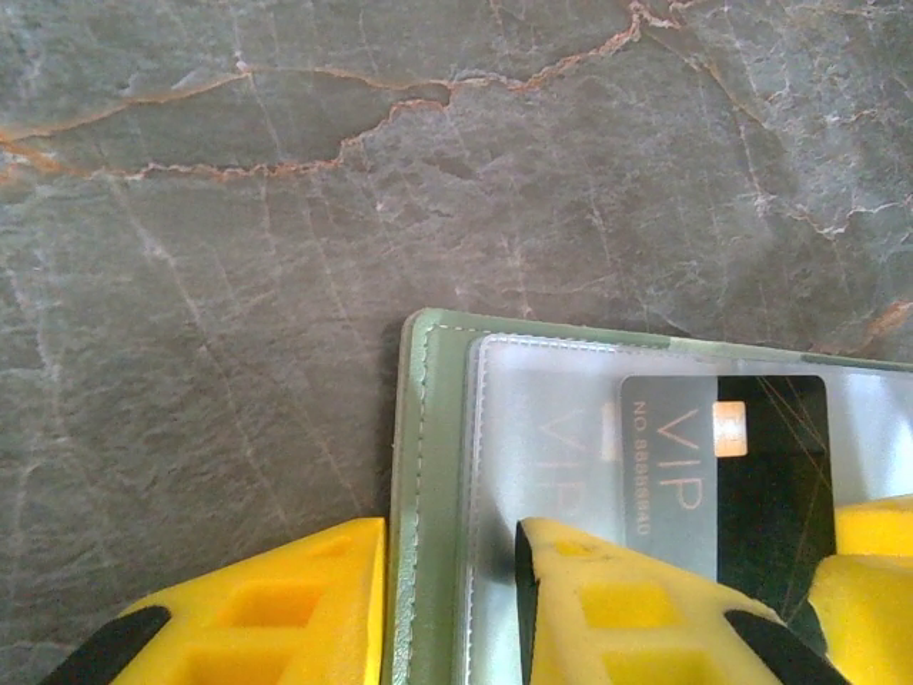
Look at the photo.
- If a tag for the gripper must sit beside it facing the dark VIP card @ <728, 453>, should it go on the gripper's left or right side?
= right
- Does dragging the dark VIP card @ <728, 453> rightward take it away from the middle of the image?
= yes
